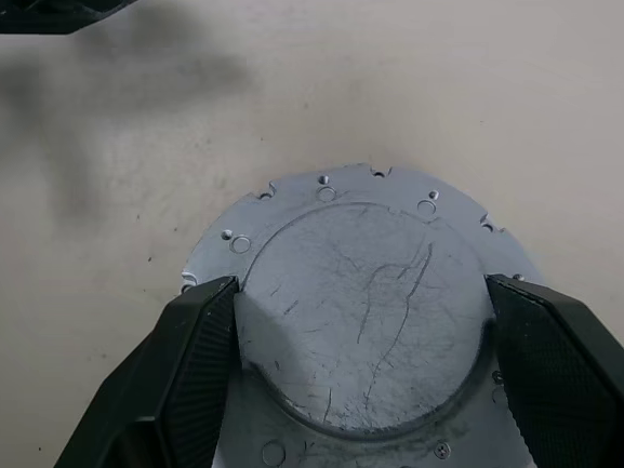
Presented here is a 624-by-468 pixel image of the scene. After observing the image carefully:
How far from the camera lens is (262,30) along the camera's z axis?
0.20 meters

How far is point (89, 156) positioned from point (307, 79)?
0.310 ft

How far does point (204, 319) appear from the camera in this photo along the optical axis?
7.5 centimetres

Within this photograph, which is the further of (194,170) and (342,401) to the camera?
(194,170)

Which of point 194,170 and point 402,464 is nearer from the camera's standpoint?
point 402,464

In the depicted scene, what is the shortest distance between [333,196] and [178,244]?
0.07 meters

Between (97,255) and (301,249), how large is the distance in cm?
8.3

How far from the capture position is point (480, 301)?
9.6 cm

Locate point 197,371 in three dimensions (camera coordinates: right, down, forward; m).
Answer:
(-0.019, 0.022, 0.068)

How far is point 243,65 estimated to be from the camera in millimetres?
188

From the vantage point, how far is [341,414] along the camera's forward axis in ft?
0.28

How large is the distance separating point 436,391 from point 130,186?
0.13 metres

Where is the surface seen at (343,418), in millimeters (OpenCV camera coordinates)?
(6, 37, 85)

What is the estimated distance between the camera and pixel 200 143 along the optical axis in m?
0.17

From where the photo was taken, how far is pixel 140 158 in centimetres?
16.5

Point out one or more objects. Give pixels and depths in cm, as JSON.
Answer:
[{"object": "lid", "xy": [364, 317], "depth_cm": 9.4}]

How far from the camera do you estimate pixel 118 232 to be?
15.0 cm
